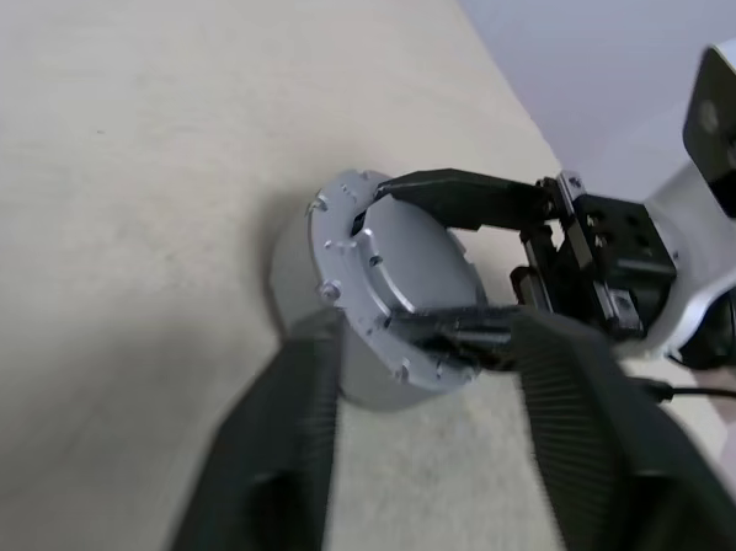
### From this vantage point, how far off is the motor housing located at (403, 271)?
Approximately 165 millimetres

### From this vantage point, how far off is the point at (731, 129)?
Approximately 134 millimetres

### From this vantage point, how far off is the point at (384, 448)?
Approximately 185 millimetres

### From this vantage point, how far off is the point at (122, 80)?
Approximately 192 millimetres

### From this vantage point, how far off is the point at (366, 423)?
Approximately 185 millimetres

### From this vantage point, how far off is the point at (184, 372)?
Approximately 147 millimetres

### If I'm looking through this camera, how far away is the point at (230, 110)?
Approximately 224 millimetres

